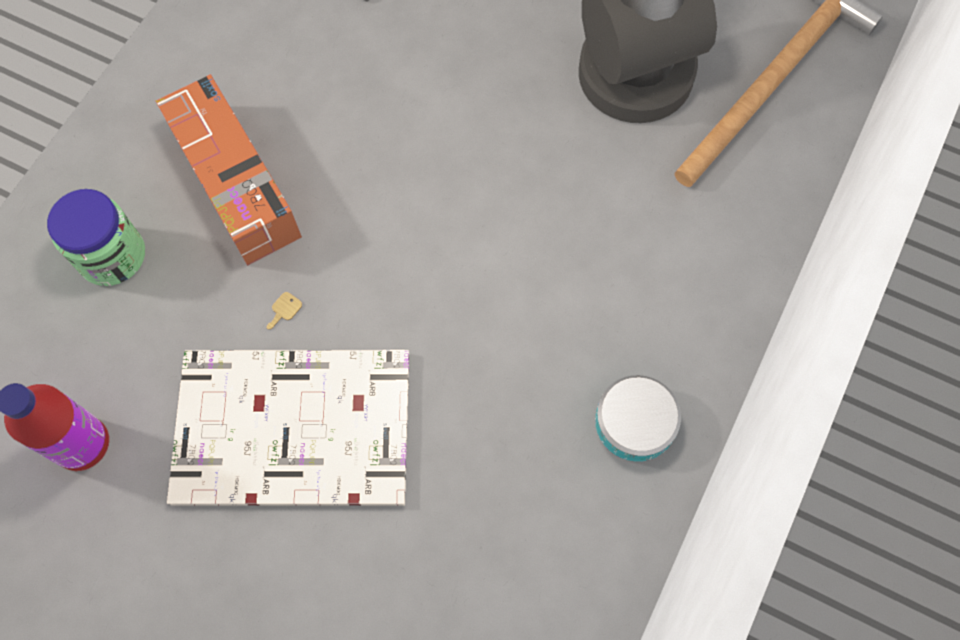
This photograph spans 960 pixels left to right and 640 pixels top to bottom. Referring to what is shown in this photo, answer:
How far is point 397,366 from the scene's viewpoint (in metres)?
1.067

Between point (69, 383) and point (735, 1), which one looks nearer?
point (69, 383)

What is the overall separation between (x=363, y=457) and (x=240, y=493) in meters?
0.129

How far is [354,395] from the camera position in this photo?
1055mm

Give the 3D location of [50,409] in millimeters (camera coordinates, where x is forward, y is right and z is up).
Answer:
(932, -399, -83)

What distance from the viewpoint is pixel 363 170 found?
116.7 cm

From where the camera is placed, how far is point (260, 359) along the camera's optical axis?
42.16 inches

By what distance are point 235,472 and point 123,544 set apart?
0.131 m

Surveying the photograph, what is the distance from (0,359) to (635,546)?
0.704 metres

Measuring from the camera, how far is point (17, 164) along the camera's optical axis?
204.9cm

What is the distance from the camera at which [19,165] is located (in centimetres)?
204.8

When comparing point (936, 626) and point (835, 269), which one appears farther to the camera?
point (936, 626)

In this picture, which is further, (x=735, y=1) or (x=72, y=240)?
(x=735, y=1)

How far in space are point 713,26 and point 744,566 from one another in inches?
25.98

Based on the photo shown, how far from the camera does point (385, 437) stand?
1.039m

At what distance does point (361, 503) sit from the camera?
3.357 feet

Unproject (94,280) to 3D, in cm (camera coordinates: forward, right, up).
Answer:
(109.9, -42.2, 4.3)

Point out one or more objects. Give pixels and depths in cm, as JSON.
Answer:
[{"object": "key", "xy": [285, 308], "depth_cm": 110.2}, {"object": "book", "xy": [291, 428], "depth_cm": 104.3}]
